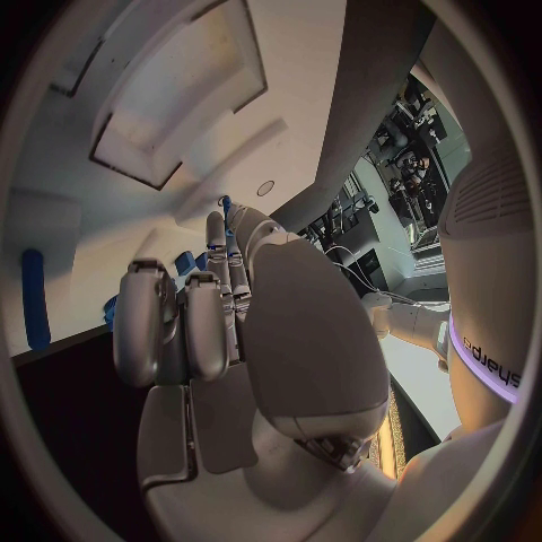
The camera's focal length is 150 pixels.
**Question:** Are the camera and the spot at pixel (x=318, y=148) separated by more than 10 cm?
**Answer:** Yes

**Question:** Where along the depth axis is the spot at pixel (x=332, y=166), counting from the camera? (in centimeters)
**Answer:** Estimated at 23.5 cm.

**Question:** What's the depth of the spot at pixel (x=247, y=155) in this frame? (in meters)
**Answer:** Maybe 0.101 m.

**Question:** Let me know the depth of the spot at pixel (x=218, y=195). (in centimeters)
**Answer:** 12.3 cm or so.

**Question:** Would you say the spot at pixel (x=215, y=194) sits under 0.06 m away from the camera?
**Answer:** No

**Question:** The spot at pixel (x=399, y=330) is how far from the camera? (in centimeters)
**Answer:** 34.7 cm from the camera.

